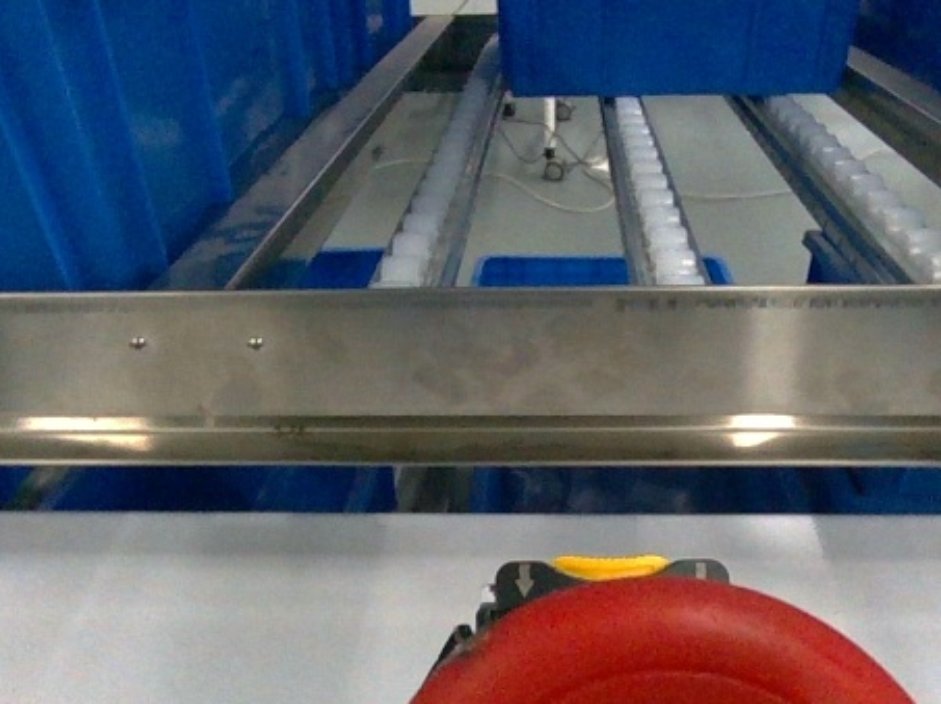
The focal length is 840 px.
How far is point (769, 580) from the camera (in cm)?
47.6
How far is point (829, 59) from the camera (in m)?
0.78
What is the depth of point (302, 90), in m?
0.64
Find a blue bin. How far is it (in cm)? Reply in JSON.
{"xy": [607, 21], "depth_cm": 75.4}
